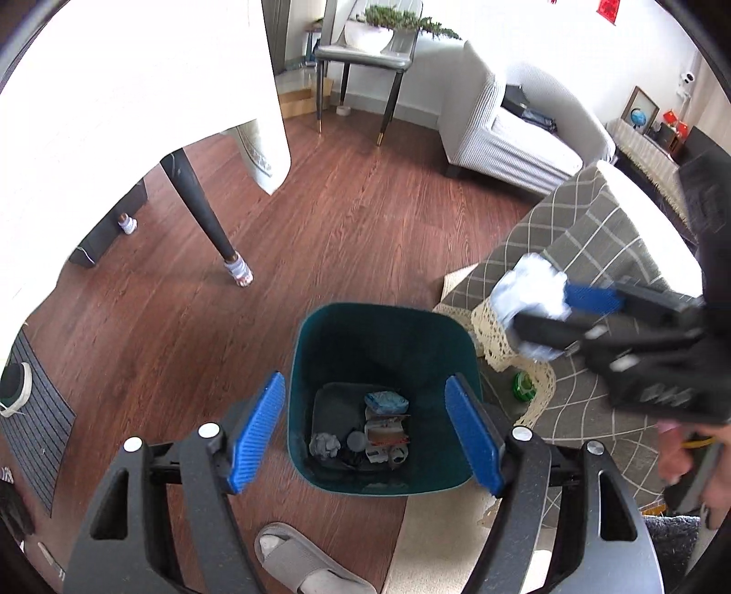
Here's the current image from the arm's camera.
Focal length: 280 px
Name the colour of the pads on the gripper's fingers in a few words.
Bright blue
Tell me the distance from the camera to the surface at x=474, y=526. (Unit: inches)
16.8 inches
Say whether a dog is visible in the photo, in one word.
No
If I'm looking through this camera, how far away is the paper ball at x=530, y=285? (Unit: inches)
5.3 inches
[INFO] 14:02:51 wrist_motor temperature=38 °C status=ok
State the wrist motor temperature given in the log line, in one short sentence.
The wrist motor temperature is 38 °C.
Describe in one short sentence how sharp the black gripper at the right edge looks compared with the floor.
The gripper at the right edge is blurry, while the floor is fairly sharp.
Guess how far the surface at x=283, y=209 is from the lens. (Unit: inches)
32.5 inches
